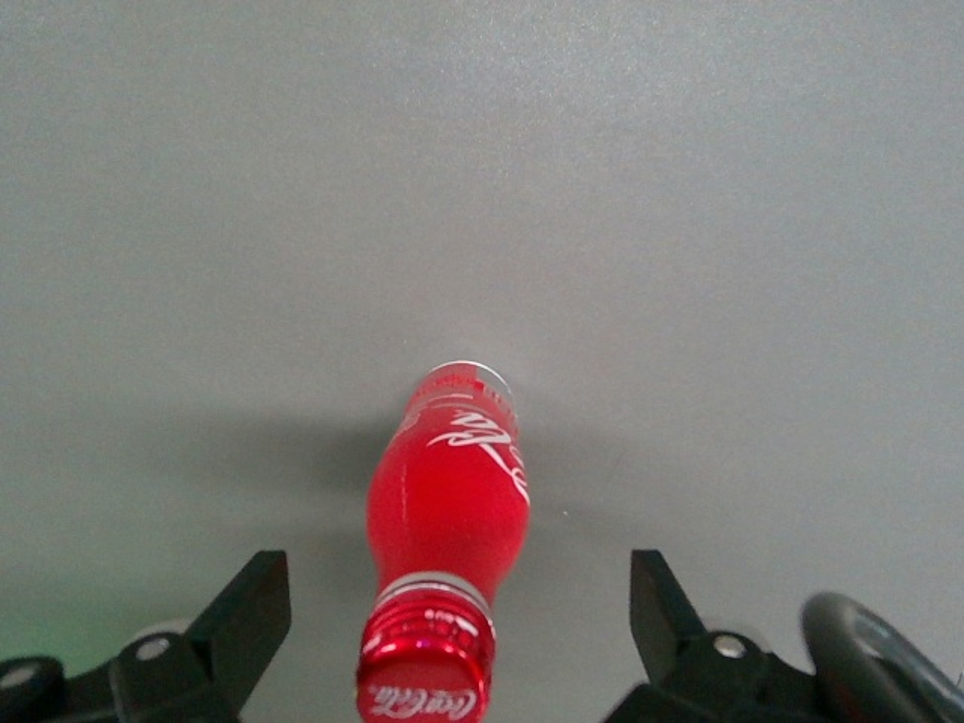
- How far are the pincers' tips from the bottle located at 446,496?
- approximately 1.9 centimetres
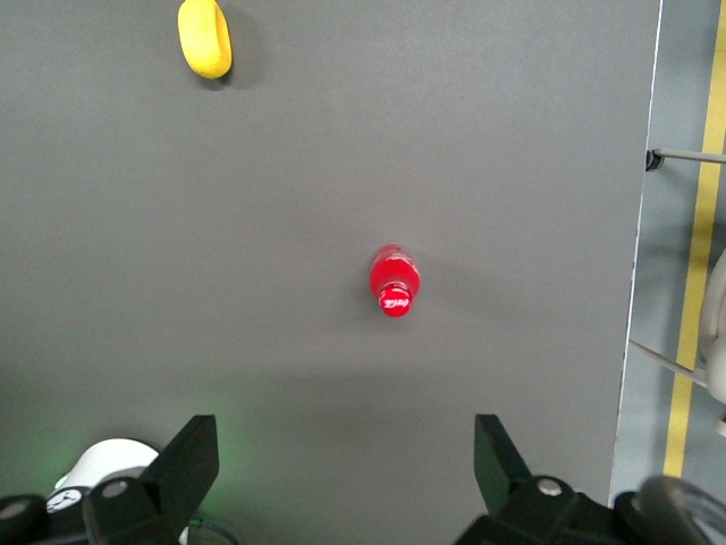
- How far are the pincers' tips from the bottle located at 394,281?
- approximately 24.7 centimetres
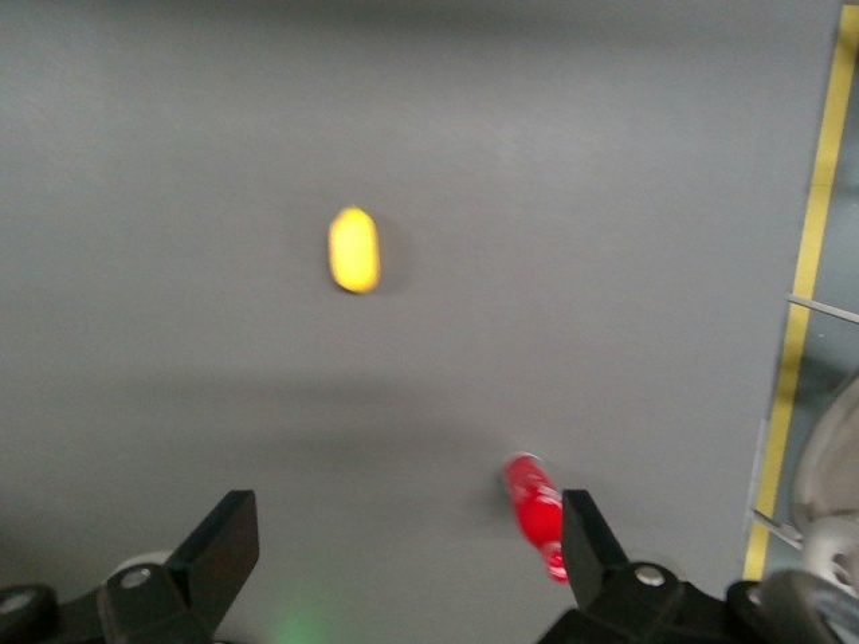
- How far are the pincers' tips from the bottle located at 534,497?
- approximately 41.1 centimetres
